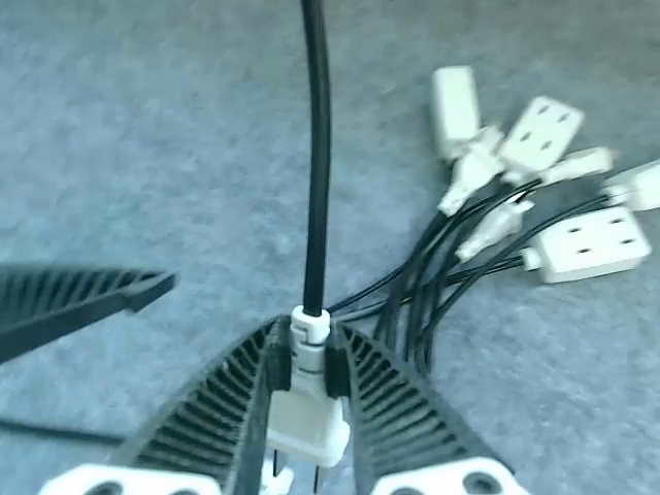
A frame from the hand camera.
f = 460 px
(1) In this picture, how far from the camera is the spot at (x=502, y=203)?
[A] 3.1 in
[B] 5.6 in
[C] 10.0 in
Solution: [C]
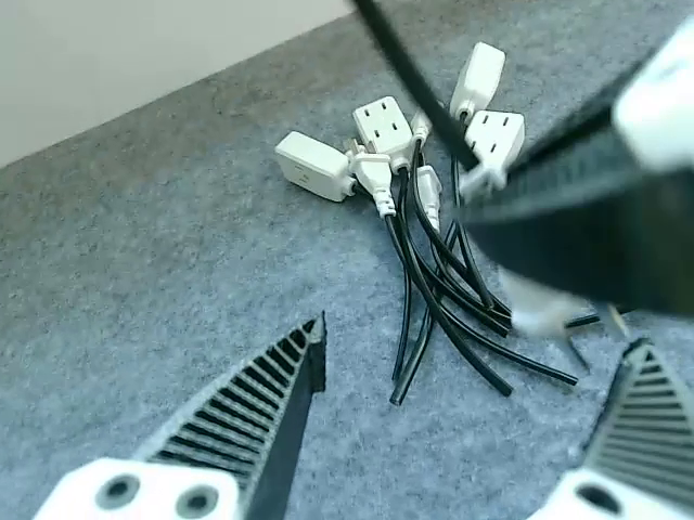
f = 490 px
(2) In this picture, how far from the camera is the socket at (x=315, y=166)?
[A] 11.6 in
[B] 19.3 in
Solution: [A]
